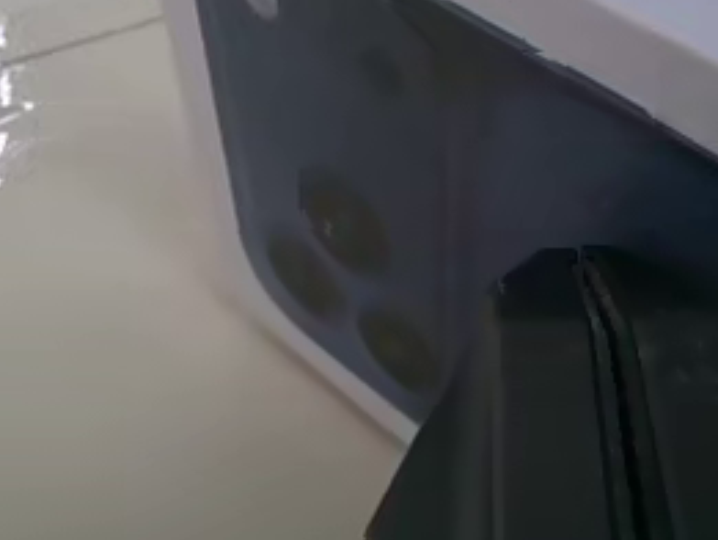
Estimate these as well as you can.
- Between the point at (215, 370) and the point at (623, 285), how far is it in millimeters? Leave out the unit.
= 98
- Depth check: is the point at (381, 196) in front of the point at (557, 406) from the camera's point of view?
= no
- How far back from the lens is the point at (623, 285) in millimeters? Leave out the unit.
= 86
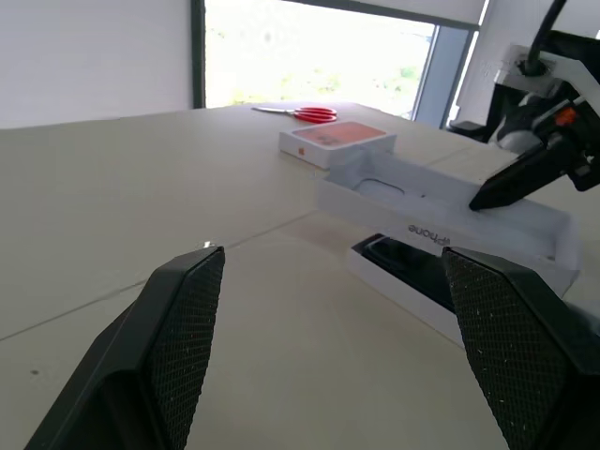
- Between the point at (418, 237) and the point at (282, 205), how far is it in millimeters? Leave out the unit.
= 158
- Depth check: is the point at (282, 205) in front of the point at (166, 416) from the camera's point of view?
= no
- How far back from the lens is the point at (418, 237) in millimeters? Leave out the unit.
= 274
